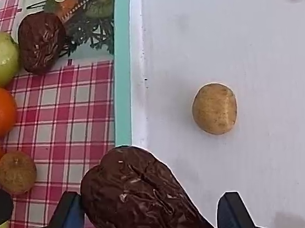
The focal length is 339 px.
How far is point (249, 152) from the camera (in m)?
0.18
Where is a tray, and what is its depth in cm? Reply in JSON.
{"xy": [126, 44], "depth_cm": 19.3}
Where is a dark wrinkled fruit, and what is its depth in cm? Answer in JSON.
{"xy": [147, 213], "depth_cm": 10.3}
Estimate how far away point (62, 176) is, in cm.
20.3
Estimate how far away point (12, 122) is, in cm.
21.5
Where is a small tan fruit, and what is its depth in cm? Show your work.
Pixel: (214, 107)
Opposite edges: (214, 83), (214, 134)
Span in the image = 134 - 83 = 51 px
Real span: about 2.7 cm
Distance from the camera = focal length * real span / span in the image = 339 * 2.7 / 51 = 17.9 cm
